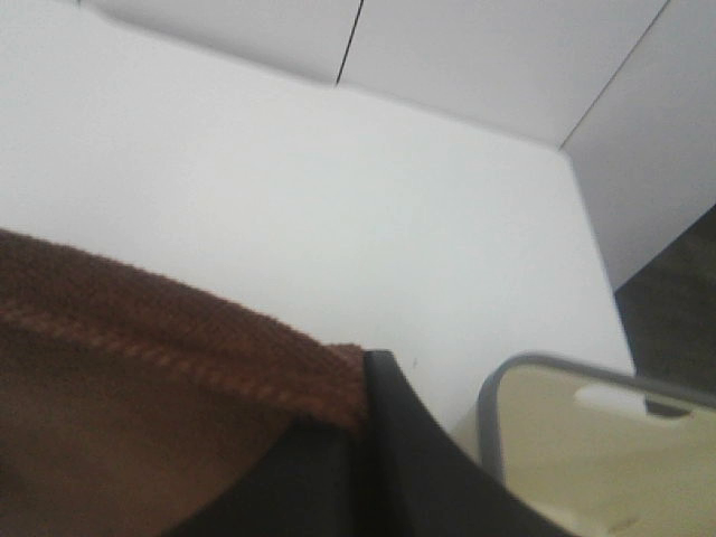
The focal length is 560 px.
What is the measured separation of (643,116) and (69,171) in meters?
0.664

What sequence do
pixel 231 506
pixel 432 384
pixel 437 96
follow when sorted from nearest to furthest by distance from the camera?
pixel 231 506 → pixel 432 384 → pixel 437 96

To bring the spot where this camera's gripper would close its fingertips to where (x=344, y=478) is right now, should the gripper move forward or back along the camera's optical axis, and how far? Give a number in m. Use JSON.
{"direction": "back", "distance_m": 0.047}

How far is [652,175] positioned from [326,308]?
527mm

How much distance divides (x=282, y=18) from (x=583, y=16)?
0.344 metres

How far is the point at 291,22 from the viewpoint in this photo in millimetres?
676

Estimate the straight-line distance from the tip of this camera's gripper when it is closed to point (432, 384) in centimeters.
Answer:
40.3

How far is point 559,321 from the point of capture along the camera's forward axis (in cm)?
59.5

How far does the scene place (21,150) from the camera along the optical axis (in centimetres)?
54.8

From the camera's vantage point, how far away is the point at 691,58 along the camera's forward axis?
64.3cm

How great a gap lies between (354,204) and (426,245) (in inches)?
3.64

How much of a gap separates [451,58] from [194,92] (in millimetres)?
312

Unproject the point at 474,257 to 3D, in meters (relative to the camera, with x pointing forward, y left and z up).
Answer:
(0.620, -0.129, -0.010)

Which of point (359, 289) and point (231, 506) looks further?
point (359, 289)

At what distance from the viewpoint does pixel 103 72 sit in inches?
25.39

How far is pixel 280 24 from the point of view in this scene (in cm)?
67.9

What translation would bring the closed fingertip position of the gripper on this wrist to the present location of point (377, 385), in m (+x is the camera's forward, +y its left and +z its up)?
(-0.021, -0.003, 0.007)

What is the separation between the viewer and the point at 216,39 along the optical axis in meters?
0.706

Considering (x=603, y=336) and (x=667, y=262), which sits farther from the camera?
(x=667, y=262)

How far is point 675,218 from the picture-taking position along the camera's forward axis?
840 mm

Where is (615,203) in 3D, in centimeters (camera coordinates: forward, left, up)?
(82.4, -37.6, 6.8)

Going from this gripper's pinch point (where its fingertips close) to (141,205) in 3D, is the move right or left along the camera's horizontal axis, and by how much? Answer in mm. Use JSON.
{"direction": "left", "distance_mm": 210}

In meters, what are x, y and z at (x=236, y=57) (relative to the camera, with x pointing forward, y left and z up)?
(0.727, 0.157, 0.248)

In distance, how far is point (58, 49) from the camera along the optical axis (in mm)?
649

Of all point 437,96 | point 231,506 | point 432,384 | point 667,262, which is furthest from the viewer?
point 667,262

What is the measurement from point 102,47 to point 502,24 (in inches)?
18.50

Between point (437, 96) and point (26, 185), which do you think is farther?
point (437, 96)
